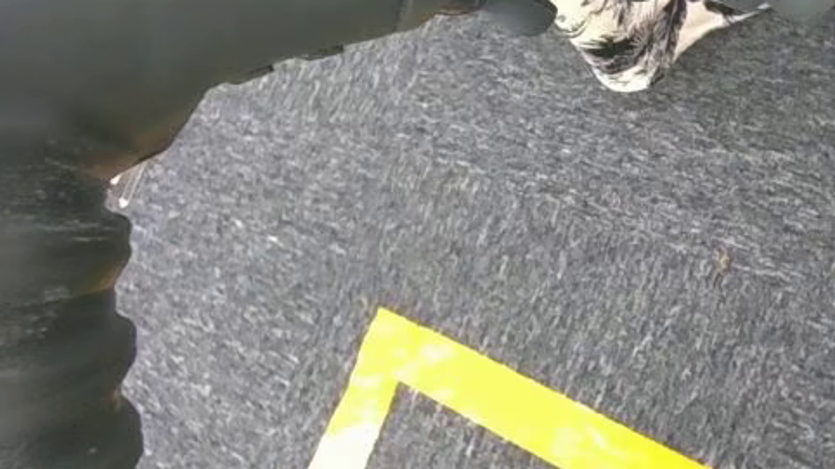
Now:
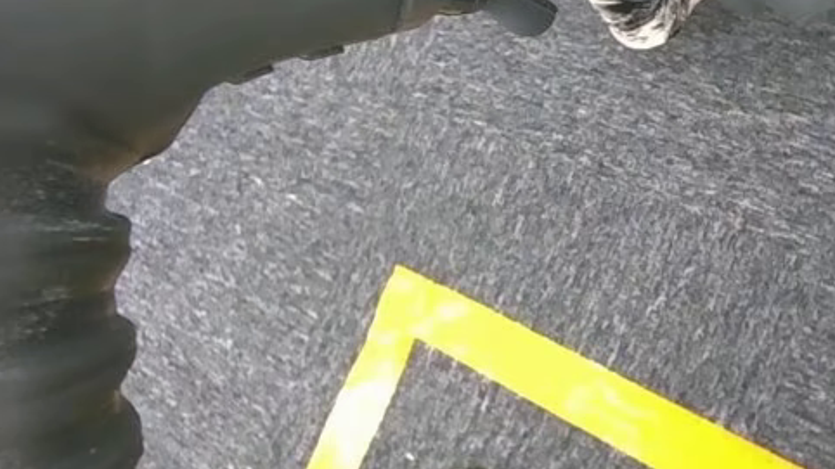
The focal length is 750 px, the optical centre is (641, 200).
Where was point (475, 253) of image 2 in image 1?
[459, 295]
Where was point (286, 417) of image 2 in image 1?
[266, 466]
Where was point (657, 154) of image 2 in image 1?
[641, 193]
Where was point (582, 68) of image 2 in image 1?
[566, 107]
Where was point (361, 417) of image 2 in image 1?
[344, 465]
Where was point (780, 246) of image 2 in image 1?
[766, 284]
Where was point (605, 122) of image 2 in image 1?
[589, 161]
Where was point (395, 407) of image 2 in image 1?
[378, 453]
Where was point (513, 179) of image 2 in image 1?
[497, 219]
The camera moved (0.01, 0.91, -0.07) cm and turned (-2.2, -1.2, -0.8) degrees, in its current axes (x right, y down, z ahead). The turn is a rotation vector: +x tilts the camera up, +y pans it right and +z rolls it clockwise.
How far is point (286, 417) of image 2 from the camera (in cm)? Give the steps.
In image 1: (266, 466)
Lens distortion: small
Corrected for the turn = (266, 466) rotated by (2.2, 1.2, 0.8) degrees = (287, 426)
Shift in y = 426 - 417 = 9 px, too small to triangulate
Estimated depth ≈ 76.9 cm
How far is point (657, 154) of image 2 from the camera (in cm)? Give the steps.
In image 1: (641, 193)
Lens distortion: small
Corrected for the turn = (641, 193) rotated by (2.2, 1.2, 0.8) degrees = (657, 164)
Shift in y = 164 - 154 = 10 px
Pixels from centre = 164 - 200 = -36 px
Depth = (focal length * move down - pixels from centre * move ahead) / shift = (750 * 0.91 - (-36) * (-0.07)) / 10 = (682.5 - 2.52) / 10 = 679.98 / 10 = 68.0 cm
